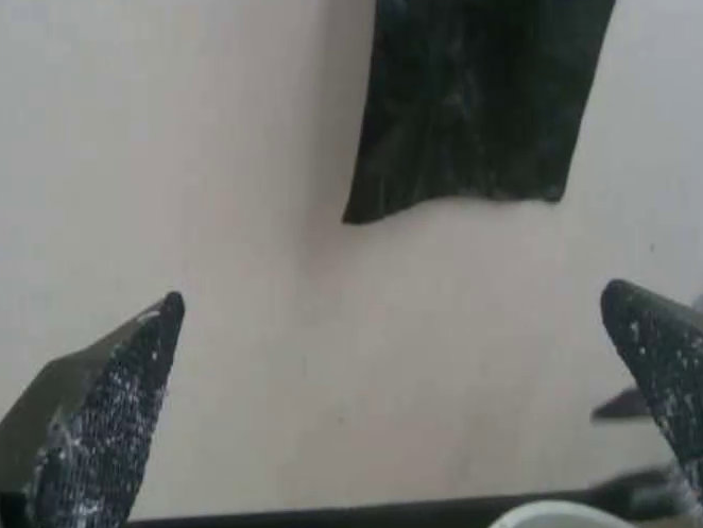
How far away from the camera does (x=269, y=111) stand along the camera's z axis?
1.517ft

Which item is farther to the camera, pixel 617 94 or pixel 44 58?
pixel 617 94

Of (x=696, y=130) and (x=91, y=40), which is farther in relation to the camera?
(x=696, y=130)

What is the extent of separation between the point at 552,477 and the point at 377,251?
1.431 feet

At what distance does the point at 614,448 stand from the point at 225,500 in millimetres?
577

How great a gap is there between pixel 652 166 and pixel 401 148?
1.091ft

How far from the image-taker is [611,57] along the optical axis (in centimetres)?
53.2

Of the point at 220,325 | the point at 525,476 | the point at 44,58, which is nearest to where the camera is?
the point at 44,58

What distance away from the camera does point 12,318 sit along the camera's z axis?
1.569 feet

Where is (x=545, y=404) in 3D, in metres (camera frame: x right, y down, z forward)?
(0.269, 0.146, 0.719)

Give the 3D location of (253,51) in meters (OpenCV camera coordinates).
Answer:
(-0.083, -0.135, 0.437)

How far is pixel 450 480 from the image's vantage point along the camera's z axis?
0.73 metres

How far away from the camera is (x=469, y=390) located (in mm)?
678

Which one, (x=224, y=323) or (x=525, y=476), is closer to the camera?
(x=224, y=323)

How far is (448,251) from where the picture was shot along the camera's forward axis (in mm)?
583

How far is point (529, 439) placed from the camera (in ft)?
2.44

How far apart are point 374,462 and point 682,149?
1.539 ft

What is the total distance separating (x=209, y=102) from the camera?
1.462ft

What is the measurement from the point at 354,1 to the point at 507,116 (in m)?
0.18

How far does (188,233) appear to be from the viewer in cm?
49.0

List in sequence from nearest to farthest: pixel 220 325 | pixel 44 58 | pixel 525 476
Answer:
pixel 44 58 → pixel 220 325 → pixel 525 476

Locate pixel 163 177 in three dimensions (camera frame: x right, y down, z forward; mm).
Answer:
(-168, -58, 462)

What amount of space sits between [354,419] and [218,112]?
33.3cm
